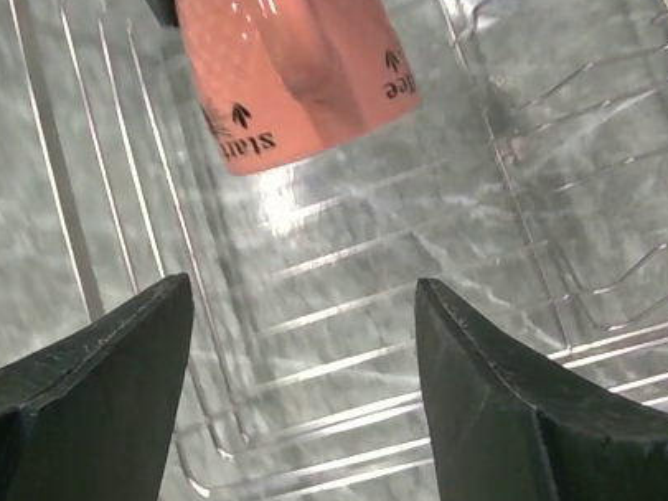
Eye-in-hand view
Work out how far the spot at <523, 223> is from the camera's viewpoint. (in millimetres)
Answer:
373
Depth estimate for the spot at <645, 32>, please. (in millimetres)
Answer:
355
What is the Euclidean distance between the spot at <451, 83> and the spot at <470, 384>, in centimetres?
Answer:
31.7
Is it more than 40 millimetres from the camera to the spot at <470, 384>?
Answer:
Yep
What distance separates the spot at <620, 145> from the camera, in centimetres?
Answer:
35.9
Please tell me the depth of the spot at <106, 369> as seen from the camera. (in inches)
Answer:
3.8
